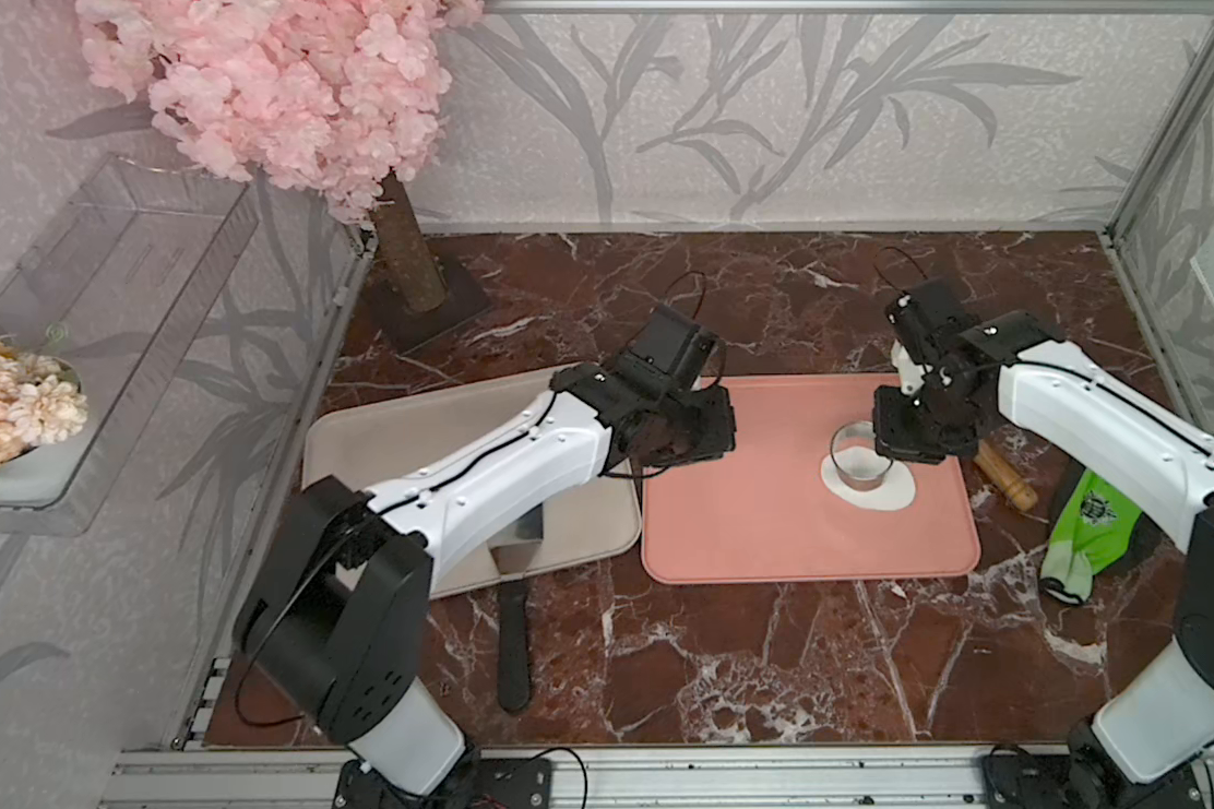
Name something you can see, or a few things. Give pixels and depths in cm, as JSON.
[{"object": "pink cherry blossom tree", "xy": [289, 11], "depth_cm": 70.0}, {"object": "aluminium base rail", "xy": [155, 804], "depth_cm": 76.6}]
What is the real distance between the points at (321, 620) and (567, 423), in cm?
19.6
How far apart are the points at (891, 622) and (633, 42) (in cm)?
75.7
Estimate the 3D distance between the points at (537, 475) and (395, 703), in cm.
15.7
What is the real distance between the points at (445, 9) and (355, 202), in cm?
24.2
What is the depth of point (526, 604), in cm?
86.7
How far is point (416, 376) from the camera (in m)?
1.067
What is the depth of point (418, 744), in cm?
58.9
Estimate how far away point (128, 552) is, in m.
0.798
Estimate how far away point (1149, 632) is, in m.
0.853
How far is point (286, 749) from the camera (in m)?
0.786
